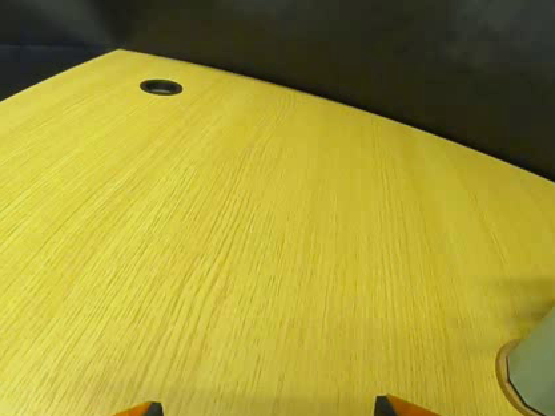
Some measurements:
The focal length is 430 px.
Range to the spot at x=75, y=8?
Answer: 49.5 cm
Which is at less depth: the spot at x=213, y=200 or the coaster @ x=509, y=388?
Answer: the coaster @ x=509, y=388
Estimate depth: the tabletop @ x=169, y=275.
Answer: 24.7 cm
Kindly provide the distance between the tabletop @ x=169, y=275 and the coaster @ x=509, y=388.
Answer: 23.8 cm
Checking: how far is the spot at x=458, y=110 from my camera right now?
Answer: 58.6 cm
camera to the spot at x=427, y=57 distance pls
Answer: 54.0 cm
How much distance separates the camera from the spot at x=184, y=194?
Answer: 32.1 cm
